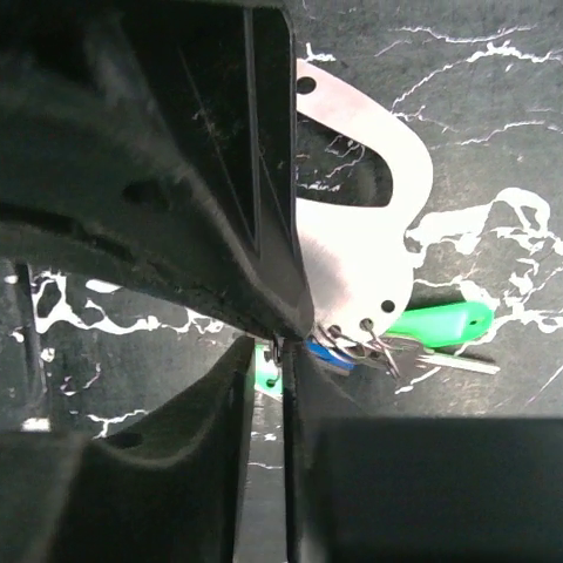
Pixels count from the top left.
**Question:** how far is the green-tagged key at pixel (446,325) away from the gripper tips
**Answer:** Roughly 0.076m

